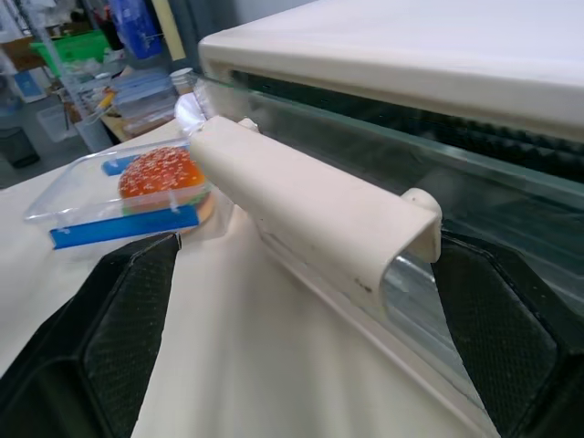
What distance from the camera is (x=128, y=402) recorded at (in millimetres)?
67

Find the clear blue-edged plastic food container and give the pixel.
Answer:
(129, 196)

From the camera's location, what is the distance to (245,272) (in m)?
0.311

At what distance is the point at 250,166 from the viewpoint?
125mm

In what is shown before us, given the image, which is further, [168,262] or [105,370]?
[168,262]

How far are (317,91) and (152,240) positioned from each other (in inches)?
4.19

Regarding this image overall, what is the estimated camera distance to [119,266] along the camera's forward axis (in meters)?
0.071

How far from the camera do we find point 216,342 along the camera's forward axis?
0.844 ft

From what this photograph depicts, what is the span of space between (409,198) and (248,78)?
5.92 inches

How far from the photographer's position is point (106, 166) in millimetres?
436

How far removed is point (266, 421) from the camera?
8.15 inches

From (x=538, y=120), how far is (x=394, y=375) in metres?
0.170

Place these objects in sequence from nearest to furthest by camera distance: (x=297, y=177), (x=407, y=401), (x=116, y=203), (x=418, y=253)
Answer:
(x=418, y=253) < (x=297, y=177) < (x=407, y=401) < (x=116, y=203)

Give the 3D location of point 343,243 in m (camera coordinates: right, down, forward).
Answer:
(0.013, 0.006, 0.084)

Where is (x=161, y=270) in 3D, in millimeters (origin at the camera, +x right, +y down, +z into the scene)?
(-30, 13, 87)

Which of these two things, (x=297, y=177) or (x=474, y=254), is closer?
(x=474, y=254)

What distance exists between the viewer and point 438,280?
0.304 feet

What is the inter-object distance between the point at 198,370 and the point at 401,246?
21.0cm
